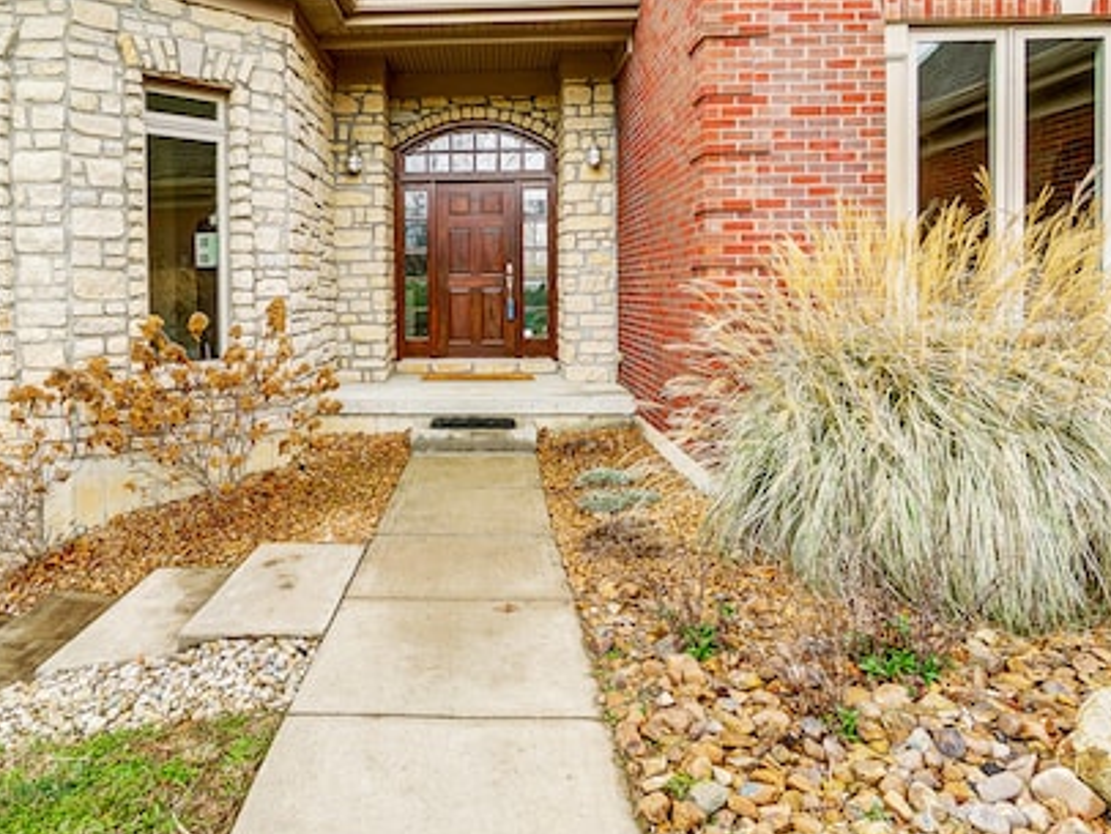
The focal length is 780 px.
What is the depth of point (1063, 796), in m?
1.822
